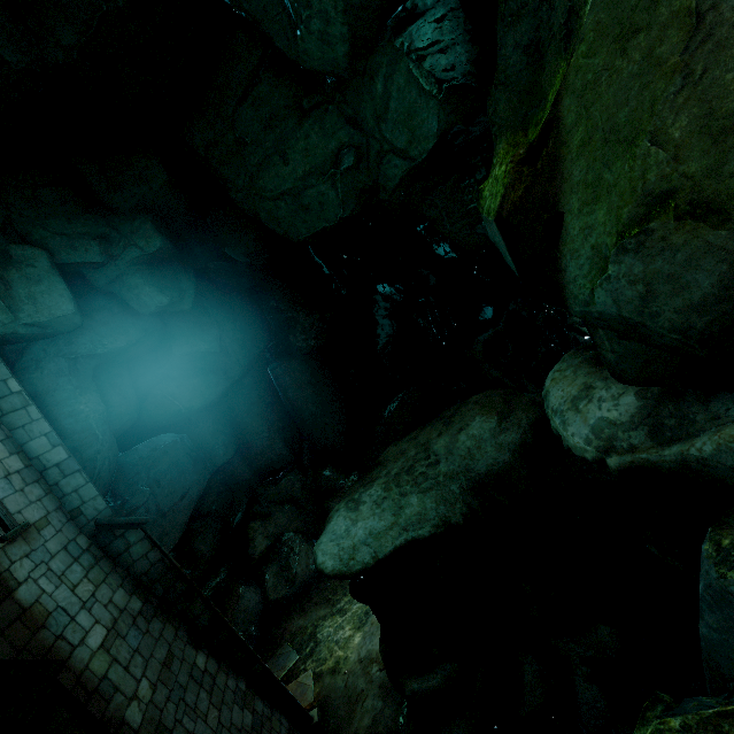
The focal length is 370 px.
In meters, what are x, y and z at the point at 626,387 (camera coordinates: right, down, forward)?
(2.59, 0.21, 3.66)

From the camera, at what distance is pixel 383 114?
6698mm

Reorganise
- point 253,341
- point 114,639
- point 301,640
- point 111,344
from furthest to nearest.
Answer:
point 253,341
point 301,640
point 111,344
point 114,639

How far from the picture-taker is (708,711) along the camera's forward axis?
220 cm

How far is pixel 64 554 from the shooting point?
22.5 feet

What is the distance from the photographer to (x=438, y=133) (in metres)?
6.29

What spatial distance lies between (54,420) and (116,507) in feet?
12.2

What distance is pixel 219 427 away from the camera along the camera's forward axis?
15923 mm

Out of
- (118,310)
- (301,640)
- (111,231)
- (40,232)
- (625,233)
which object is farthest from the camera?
(301,640)

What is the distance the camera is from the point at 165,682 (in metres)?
6.94

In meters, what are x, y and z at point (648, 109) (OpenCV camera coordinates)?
(2.10, -1.92, 2.75)

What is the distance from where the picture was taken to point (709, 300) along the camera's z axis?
2.61m

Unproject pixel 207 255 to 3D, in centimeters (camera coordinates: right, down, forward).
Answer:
(-569, -397, 1312)

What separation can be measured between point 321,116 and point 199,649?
11864 mm

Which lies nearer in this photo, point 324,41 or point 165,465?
point 324,41

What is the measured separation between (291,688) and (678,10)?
1573cm

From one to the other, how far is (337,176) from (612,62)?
6032mm

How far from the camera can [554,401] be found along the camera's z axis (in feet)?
14.4

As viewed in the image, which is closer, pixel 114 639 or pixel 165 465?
pixel 114 639

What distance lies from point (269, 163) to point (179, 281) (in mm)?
4696

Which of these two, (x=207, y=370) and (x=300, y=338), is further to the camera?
(x=300, y=338)

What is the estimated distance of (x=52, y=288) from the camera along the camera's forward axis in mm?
8346

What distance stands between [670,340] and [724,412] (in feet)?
2.58
